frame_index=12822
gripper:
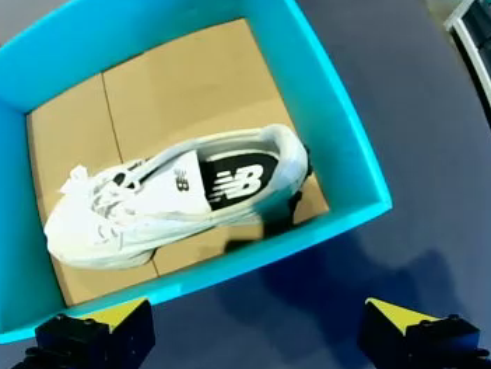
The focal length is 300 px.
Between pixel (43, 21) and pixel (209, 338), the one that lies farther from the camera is pixel (209, 338).
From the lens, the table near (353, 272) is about 320 mm away.
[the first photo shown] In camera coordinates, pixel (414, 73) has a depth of 362 mm.
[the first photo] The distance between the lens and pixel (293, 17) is 220 mm.
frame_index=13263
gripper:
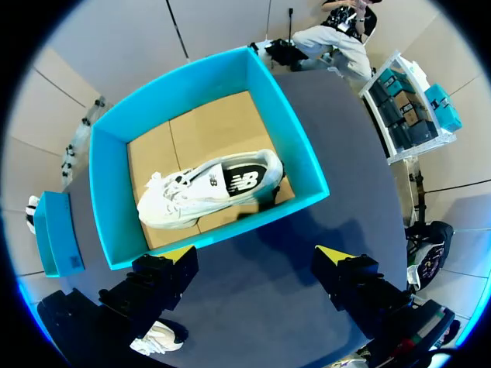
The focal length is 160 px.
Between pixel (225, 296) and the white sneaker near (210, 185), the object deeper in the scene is pixel (225, 296).
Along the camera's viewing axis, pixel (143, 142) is 350 mm out.
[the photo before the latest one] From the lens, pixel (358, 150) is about 204 mm away.
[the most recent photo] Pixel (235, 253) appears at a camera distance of 317 mm.
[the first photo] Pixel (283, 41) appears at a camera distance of 268 mm.
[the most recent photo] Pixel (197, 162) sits 342 mm from the camera.
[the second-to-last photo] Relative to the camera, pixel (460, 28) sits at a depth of 1131 mm.
